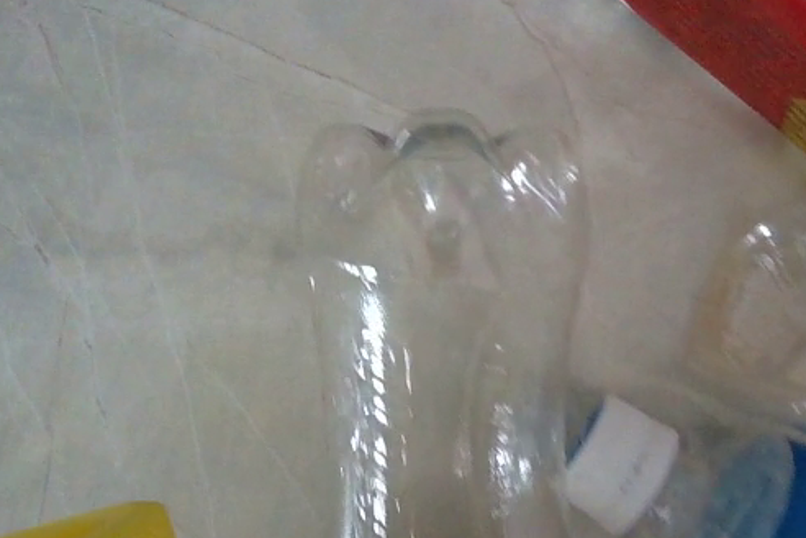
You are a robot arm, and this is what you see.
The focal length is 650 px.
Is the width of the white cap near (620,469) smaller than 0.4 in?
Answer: No.
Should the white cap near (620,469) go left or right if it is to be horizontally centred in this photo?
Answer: Left.
